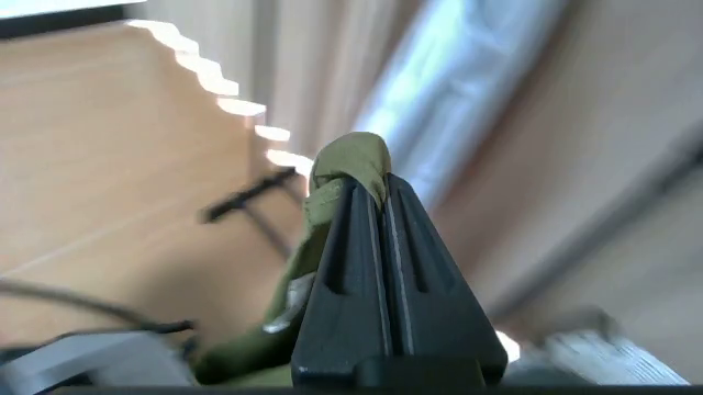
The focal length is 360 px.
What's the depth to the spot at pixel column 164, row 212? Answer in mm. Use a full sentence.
Along the camera's viewing axis, the spot at pixel column 164, row 212 is 1070 mm out.
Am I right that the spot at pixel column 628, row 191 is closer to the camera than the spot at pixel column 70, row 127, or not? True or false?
true
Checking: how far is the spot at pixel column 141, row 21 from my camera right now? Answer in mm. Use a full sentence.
The spot at pixel column 141, row 21 sits 1609 mm from the camera.
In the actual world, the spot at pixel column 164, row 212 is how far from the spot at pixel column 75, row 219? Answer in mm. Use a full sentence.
The distance of the spot at pixel column 164, row 212 from the spot at pixel column 75, row 219 is about 238 mm.
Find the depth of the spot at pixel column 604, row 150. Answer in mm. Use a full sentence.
The depth of the spot at pixel column 604, row 150 is 549 mm.
